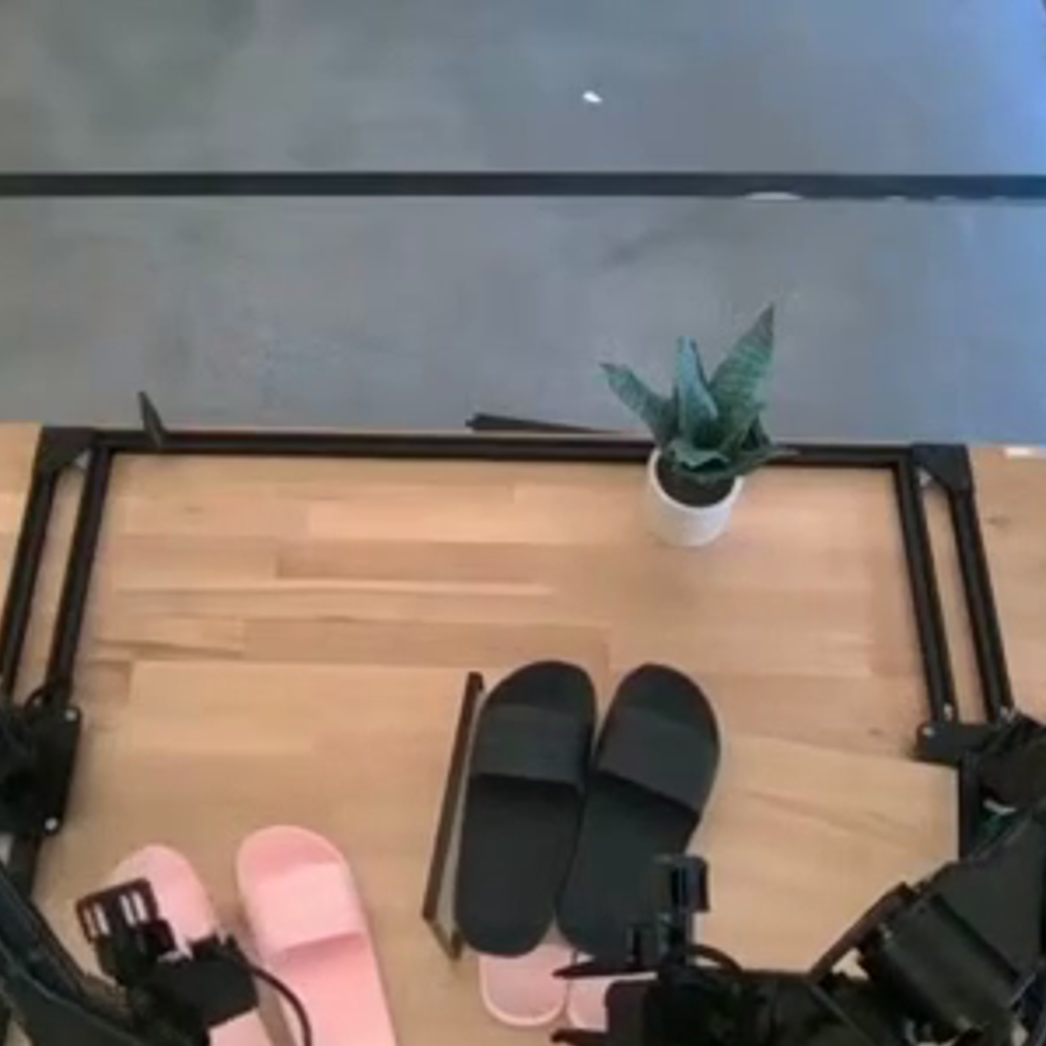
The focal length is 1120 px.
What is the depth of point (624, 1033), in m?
0.576
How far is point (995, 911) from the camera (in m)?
0.538
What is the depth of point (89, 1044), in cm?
64.9
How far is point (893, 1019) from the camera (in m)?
0.560
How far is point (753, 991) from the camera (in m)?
0.594
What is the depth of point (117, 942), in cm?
82.4
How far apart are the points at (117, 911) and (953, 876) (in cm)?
58.0
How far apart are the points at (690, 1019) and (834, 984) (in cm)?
8.1
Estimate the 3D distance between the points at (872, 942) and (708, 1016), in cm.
9.6
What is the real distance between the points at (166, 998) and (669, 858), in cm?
38.1
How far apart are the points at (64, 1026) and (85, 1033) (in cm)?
1.3
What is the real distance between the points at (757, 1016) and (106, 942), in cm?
48.4
